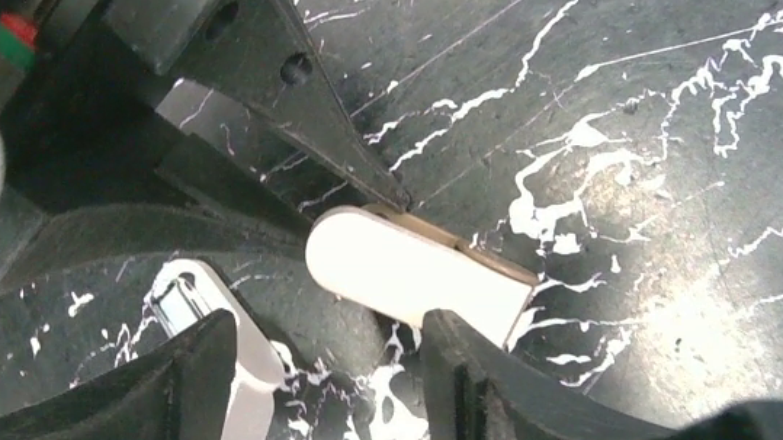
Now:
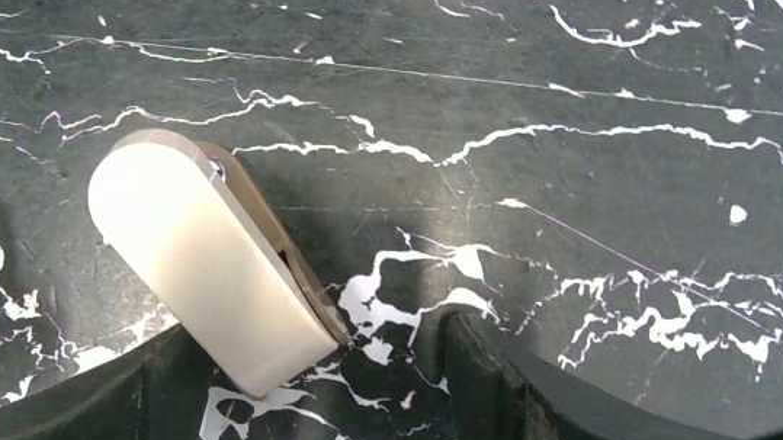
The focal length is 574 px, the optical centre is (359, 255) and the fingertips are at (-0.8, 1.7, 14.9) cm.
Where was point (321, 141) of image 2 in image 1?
[426, 135]
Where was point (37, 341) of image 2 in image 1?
[339, 390]
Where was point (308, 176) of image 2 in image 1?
[434, 163]
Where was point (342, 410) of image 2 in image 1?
[570, 304]
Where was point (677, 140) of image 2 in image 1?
out of view
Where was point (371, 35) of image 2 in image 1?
[409, 46]
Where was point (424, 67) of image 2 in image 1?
[457, 36]
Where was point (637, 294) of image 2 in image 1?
[744, 56]
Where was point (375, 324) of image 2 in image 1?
[550, 227]
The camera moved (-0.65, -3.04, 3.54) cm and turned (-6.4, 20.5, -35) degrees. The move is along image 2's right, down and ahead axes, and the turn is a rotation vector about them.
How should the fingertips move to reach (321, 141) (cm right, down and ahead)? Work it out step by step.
Same point in image 1: (426, 135)
Lens distortion: small
Without the rotation = (426, 135) rotated by (6.4, -20.5, 35) degrees = (309, 70)
Shift in y = 70 - 141 = -71 px
Pixels from centre = 70 - 255 = -185 px
Depth = (focal length · move down - pixels from centre · move ahead) / shift = (574 · (-3.04) - (-185) · 3.54) / (-71) = (-1744.96 - (-654.9)) / (-71) = -1090.06 / (-71) = 15.4 cm
Right of the camera = (x - centre x) · depth / focal length = (321 - 359) · 15.4 / 574 = -1.0 cm
Down from the camera = (y - centre y) · depth / focal length = (141 - 255) · 15.4 / 574 = -3.1 cm
From the fingertips = (right, down, depth) - fingertips = (-1.0, -3.1, 15.4) - (-0.8, 1.7, 14.9) = (-0.2, -4.8, 0.5) cm
If I closed now, would that point be between the fingertips? no
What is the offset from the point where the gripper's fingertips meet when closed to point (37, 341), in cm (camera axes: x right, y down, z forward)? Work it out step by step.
Same point in image 1: (339, 390)
Lens distortion: small
Without the rotation = (339, 390) rotated by (6.4, -20.5, 35) degrees = (73, 234)
Shift in y = 234 - 341 = -107 px
Pixels from centre = 234 - 255 = -21 px
Depth = (focal length · move down - pixels from centre · move ahead) / shift = (574 · (-3.04) - (-21) · 3.54) / (-107) = (-1744.96 - (-74.34)) / (-107) = -1670.62 / (-107) = 15.6 cm
Right of the camera ≈ -8.9 cm
Down from the camera ≈ 2.4 cm
From the fingertips = (right, down, depth) - fingertips = (-8.9, 2.4, 15.6) - (-0.8, 1.7, 14.9) = (-8.1, 0.7, 0.7) cm
If I closed now, would that point be between the fingertips? no
